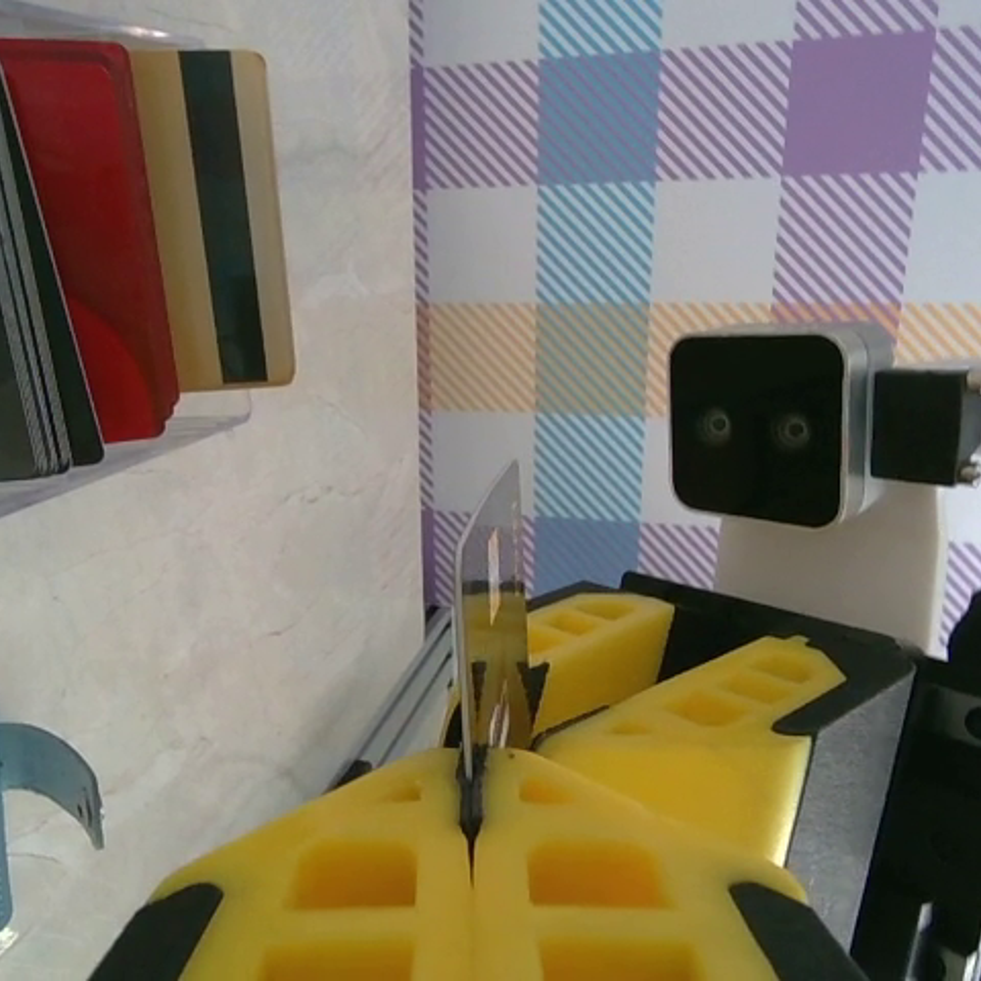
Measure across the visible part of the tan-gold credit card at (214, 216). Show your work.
Actual size ≈ 8.6 cm
Edges: (197, 51), (232, 386)
Size in the image = √((232 − 197)² + (386 − 51)²) = 337 px
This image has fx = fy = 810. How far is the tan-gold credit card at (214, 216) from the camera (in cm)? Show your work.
Depth = focal length × actual size ÷ size in the image = 810 × 8.6 ÷ 337 = 20.7 cm
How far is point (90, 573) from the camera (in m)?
0.271
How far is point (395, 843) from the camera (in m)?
0.068
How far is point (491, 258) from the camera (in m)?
0.633
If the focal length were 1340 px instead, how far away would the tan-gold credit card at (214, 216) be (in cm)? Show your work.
Depth = focal length × actual size ÷ size in the image = 1340 × 8.6 ÷ 337 = 34.2 cm
